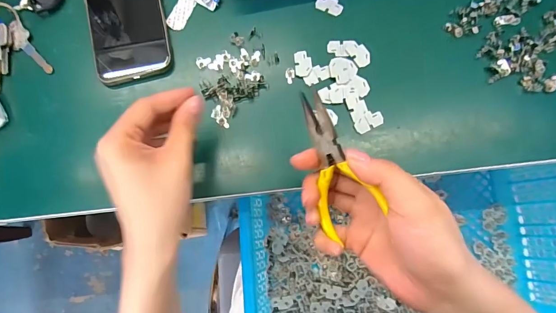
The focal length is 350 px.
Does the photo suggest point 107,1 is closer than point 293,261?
Yes

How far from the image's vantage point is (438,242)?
0.217 meters

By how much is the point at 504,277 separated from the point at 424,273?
0.995ft

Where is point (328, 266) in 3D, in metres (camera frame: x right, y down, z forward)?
(0.060, 0.138, 0.432)

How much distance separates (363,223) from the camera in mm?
276

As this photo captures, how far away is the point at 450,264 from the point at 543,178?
0.955 feet

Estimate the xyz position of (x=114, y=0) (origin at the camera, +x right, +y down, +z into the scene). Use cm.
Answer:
(-17.5, -16.5, 35.7)

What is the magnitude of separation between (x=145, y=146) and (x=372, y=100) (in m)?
0.212

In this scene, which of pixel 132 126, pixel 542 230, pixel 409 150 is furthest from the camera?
pixel 542 230

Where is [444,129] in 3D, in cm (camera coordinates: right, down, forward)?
(14.7, -2.3, 33.8)

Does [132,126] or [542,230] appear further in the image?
[542,230]

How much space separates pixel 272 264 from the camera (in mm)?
430

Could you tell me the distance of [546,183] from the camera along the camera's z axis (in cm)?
42.7

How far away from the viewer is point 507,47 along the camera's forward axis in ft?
1.158

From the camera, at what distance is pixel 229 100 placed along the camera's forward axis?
1.098ft

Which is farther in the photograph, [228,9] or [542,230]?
[542,230]

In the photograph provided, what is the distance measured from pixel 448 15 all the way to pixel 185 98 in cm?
26.3

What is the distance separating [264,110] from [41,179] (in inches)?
10.12

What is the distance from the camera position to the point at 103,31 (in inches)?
13.89

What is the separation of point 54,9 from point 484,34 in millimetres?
431

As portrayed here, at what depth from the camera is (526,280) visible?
441 mm

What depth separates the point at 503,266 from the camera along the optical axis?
451 millimetres

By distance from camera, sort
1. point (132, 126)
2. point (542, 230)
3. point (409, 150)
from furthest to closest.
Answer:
point (542, 230), point (409, 150), point (132, 126)
